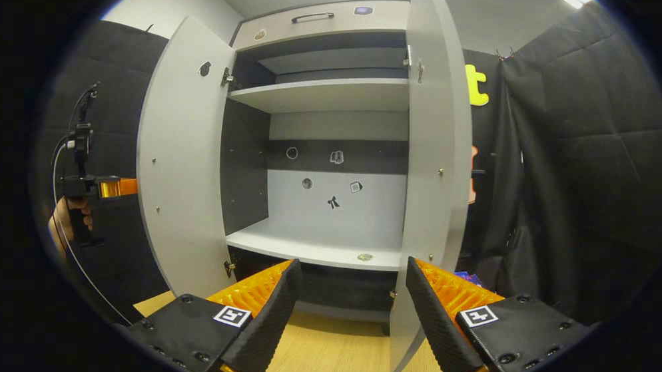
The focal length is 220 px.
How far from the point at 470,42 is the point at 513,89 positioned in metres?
0.44

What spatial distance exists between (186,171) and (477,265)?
50.57 inches

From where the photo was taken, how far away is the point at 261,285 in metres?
0.11

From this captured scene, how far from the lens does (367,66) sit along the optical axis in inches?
23.33

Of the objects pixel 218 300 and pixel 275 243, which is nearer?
pixel 218 300

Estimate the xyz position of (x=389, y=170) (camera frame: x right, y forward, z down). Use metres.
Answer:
(0.198, 0.700, -0.060)

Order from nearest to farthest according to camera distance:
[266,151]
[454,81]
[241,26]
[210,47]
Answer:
[454,81] → [210,47] → [241,26] → [266,151]

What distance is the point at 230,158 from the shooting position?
55.5 cm

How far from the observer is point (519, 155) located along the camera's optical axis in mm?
714

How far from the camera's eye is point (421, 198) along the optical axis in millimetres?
268

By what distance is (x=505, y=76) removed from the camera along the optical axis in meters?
0.70

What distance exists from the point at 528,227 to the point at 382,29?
1067 mm

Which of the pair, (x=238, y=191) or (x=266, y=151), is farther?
(x=266, y=151)

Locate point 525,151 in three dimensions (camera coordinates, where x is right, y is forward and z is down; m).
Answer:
(0.880, 0.667, -0.164)

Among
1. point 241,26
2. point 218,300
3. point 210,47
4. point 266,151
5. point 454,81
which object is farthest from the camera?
point 266,151

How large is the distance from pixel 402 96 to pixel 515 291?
108.3 centimetres

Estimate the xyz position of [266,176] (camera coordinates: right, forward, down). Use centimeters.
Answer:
(-24.3, 78.2, -3.7)

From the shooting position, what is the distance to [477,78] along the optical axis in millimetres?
792

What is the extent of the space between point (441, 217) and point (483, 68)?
1.20 metres

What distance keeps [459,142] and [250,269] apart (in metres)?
0.68

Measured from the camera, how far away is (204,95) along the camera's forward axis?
0.40 metres

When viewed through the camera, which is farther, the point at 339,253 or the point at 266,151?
the point at 266,151

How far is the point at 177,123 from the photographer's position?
34.8 centimetres
